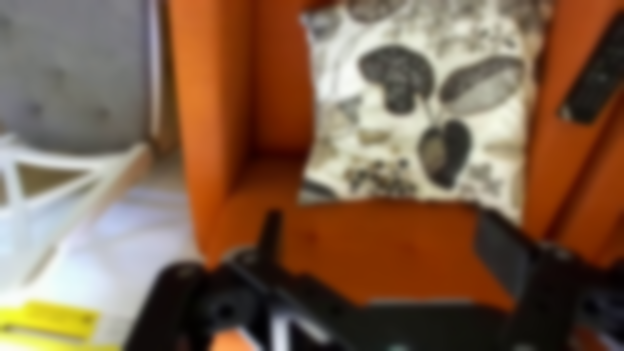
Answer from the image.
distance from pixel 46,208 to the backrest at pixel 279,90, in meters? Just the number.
0.540
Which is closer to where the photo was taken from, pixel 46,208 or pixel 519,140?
pixel 519,140
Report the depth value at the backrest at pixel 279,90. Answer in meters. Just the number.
0.803
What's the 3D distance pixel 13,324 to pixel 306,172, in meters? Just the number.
0.601
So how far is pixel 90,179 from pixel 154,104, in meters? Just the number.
0.217
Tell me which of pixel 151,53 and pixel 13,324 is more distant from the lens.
pixel 151,53
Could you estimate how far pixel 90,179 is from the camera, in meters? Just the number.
0.783
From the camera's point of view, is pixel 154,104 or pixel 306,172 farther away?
pixel 154,104
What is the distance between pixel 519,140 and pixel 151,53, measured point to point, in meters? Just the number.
0.768
